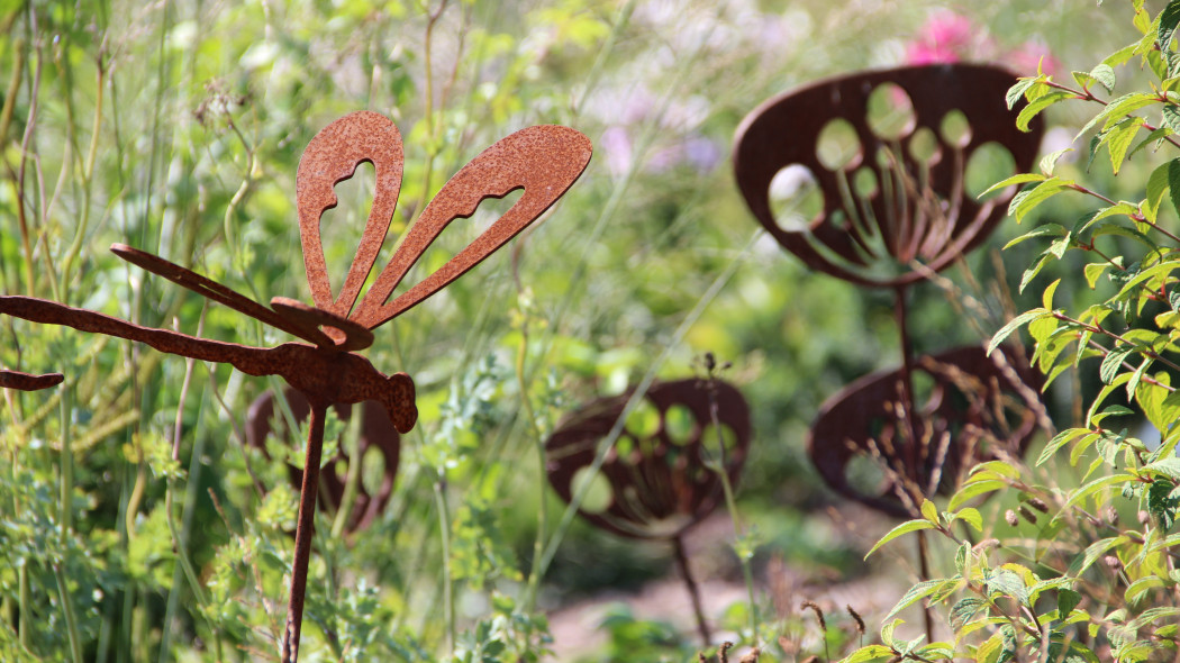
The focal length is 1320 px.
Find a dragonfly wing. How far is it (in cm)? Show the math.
Location: (464, 196)
Endpoints: (353, 318), (580, 133)
Apparent span = √((580 - 353)² + (318 - 133)²) = 293 px
Actual span ≈ 14.8 cm
Distance from the camera = focal length · actual span / apparent span = 1320 · 14.8 / 293 = 66.7 cm
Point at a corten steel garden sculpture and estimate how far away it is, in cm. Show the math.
Location: (899, 247)
Endpoints: (871, 73), (927, 630)
Apparent span = √((927 - 871)² + (630 - 73)²) = 560 px
Actual span ≈ 42.0 cm
Distance from the camera = focal length · actual span / apparent span = 1320 · 42.0 / 560 = 99.0 cm
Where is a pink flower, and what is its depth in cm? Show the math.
Location: (942, 41)
Endpoints: (905, 56), (973, 26)
Apparent span = √((973 - 905)² + (56 - 26)²) = 74 px
Actual span ≈ 8.7 cm
Distance from the camera = focal length · actual span / apparent span = 1320 · 8.7 / 74 = 155.2 cm
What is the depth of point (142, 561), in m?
0.935
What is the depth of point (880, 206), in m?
0.984
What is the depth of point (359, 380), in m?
0.661
